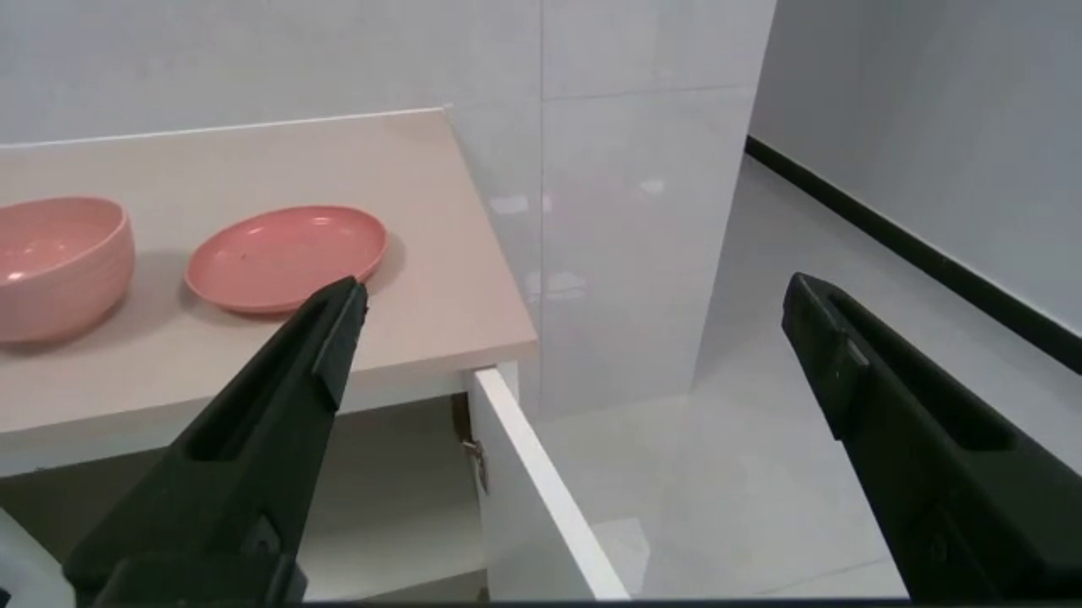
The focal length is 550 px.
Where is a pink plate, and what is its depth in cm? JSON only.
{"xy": [283, 255], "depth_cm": 50.4}
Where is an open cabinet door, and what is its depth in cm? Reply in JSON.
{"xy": [533, 490], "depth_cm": 35.6}
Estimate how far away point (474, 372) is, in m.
0.429
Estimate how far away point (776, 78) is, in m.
2.015
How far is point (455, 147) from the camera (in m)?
0.668
